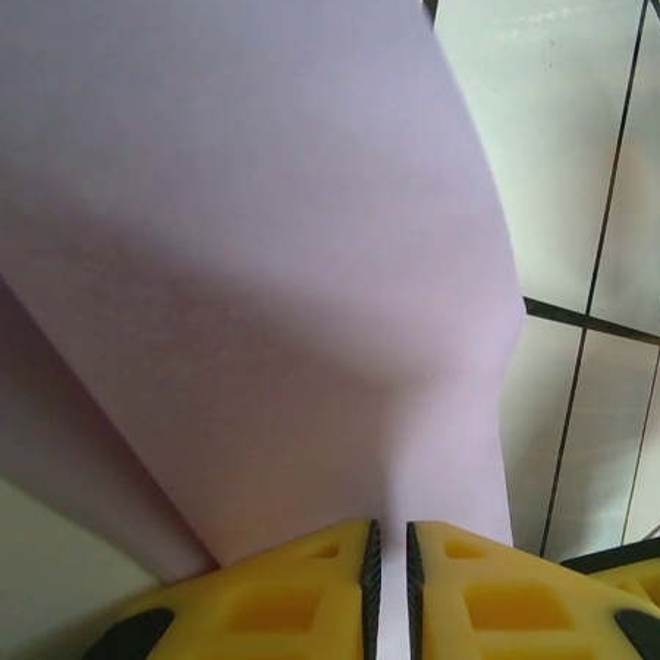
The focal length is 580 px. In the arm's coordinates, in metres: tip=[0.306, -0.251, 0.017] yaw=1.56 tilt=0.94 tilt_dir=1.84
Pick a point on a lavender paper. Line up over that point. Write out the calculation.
Lavender paper: pixel (211, 273)
Going straight down, the gripper lands at: (375, 538)
Gap right in the image ≈ -0.027 m
Gap up in the image ≈ 0.047 m
Image right, in the arm's axes = (cos(yaw), sin(yaw)) = (cos(1.56), sin(1.56)) = (0.011, 1.000)
Image up, in the arm's axes = (-sin(yaw), cos(yaw)) = (-1.000, 0.011)
Move = gap right · image right + gap up · image up = -0.027 · (0.011, 1.000) + 0.047 · (-1.000, 0.011) = (-0.047, -0.026) m
Target = tip + move = (0.306, -0.251) + (-0.047, -0.026) = (0.259, -0.277) m
Length of the move = √((-0.047)² + (-0.026)²) = 0.054 m
Lined up to begin with (within 0.02 m)? 0.054 ≥ 0.02, so no
